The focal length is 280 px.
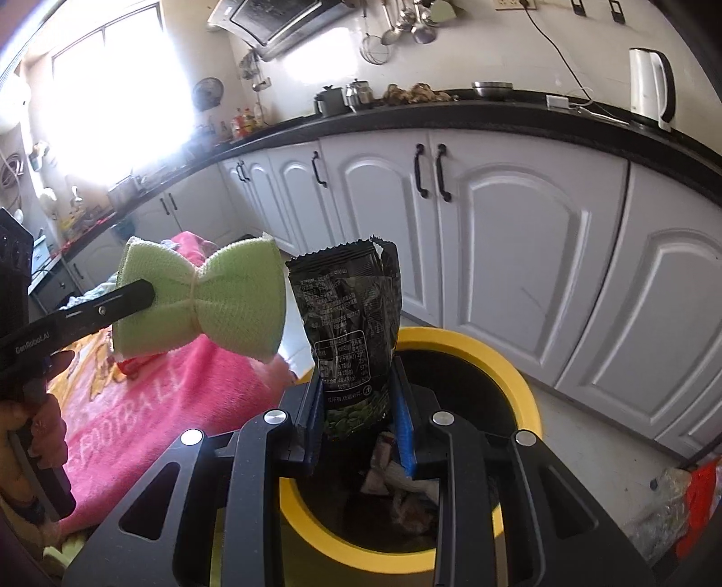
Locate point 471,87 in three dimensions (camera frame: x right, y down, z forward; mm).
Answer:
(417, -774, 742)

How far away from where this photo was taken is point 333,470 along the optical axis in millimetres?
330

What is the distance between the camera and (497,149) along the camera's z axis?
0.393m

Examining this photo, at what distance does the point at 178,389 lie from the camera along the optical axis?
0.260 meters

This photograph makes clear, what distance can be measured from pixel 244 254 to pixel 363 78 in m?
1.355

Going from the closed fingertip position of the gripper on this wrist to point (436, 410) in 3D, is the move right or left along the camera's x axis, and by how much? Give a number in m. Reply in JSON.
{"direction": "right", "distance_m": 0.025}

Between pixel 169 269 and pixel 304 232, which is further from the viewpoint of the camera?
pixel 304 232

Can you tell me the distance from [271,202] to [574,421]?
4.943 ft

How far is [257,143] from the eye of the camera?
38.55 inches

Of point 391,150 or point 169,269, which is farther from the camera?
point 391,150

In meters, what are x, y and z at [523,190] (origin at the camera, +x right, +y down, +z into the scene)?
(0.293, -0.189, 0.402)

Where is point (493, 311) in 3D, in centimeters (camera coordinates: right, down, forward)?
(33.5, 3.5, 62.8)

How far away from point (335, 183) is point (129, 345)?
781mm

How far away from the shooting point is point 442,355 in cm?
31.3

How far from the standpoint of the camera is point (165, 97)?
1364mm

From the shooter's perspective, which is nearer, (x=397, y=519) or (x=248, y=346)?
(x=248, y=346)

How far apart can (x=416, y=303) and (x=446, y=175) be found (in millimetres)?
445

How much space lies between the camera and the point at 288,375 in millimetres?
292

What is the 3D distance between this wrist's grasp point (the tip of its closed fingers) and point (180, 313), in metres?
0.121

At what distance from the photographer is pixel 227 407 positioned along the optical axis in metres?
0.233

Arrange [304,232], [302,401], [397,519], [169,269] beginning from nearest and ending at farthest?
[302,401], [169,269], [397,519], [304,232]

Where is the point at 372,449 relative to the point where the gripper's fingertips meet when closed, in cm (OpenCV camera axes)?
(2.1, 22.0, 28.5)

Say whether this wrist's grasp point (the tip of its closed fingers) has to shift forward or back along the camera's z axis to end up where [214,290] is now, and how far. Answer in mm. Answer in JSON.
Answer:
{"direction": "forward", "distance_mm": 30}

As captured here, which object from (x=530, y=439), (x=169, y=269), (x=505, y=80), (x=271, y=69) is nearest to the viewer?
(x=530, y=439)

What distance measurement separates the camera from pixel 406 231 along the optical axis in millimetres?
712

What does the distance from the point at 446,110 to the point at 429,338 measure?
0.403 m

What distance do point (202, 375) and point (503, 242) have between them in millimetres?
564
